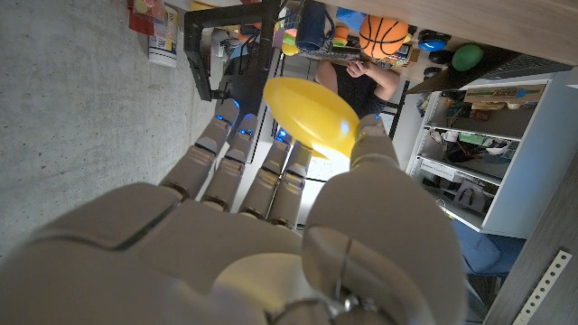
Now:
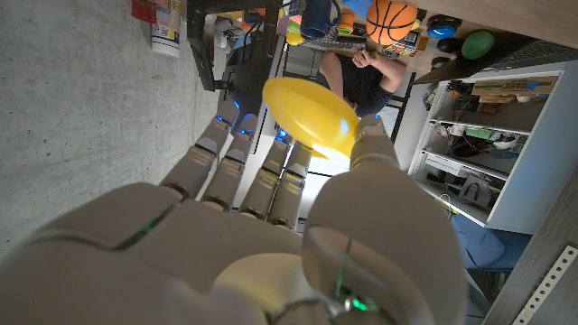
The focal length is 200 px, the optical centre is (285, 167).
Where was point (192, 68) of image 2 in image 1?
[189, 76]
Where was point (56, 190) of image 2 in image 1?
[50, 203]
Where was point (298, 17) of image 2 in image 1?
[293, 30]
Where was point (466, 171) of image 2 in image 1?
[460, 176]
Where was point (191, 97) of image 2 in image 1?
[187, 105]
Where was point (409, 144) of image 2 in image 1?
[404, 150]
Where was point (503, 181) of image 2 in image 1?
[496, 187]
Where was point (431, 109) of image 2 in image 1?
[425, 116]
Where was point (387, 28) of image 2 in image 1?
[380, 43]
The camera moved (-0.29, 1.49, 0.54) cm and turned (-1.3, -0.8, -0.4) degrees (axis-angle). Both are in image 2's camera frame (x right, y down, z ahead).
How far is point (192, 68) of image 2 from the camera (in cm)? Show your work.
In image 1: (189, 76)
Lens distortion: small, but non-square pixels can throw off triangulation
Depth by eye: about 129.1 cm
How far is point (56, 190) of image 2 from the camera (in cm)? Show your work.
In image 1: (50, 203)
Lens distortion: small
Corrected for the turn = (50, 203) rotated by (1.3, 0.8, 0.4) degrees = (57, 196)
Disparity in y = 196 - 190 = 6 px, too small to triangulate
Depth by eye: about 56.3 cm
